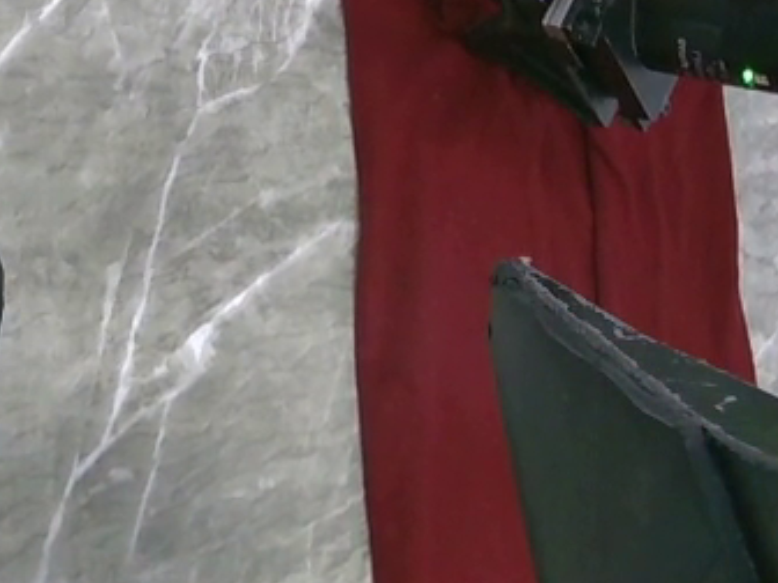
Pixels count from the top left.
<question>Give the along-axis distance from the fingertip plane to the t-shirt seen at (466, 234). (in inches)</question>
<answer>6.3 inches.</answer>
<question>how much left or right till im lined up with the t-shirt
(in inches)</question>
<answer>3.5 inches to the right.</answer>
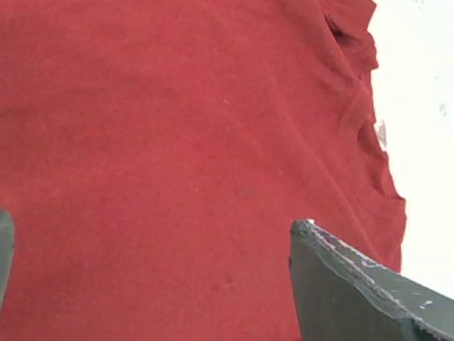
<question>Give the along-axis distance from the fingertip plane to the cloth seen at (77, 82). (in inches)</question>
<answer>8.3 inches.</answer>
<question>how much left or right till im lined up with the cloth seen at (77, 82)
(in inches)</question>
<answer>2.5 inches to the left.</answer>
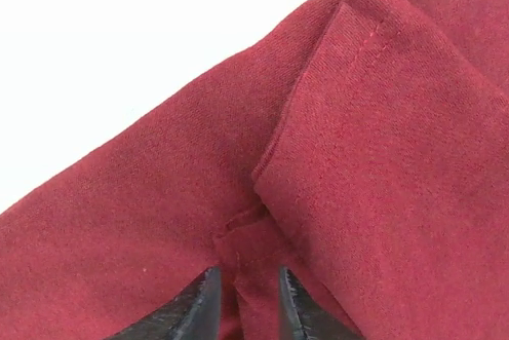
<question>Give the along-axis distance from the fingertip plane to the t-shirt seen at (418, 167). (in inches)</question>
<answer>1.4 inches.</answer>
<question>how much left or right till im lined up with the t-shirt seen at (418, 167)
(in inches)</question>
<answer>2.6 inches to the right.</answer>
